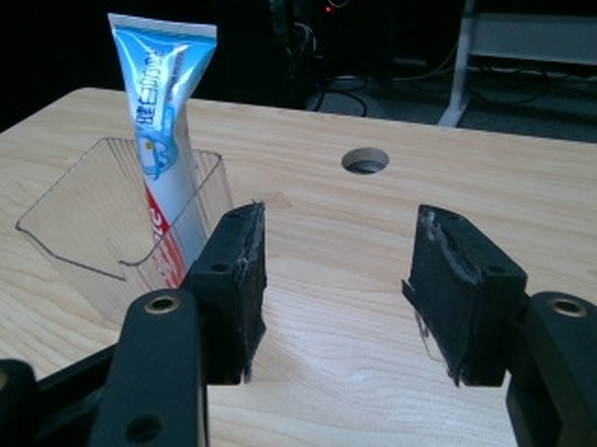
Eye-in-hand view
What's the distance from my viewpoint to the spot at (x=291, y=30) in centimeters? approx. 173.7 cm
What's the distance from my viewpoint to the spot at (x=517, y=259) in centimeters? approx. 30.8 cm
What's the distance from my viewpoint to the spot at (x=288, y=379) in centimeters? approx. 26.6 cm
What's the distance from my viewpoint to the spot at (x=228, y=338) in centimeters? approx. 7.6 cm
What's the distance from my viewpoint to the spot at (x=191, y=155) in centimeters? approx. 25.2 cm
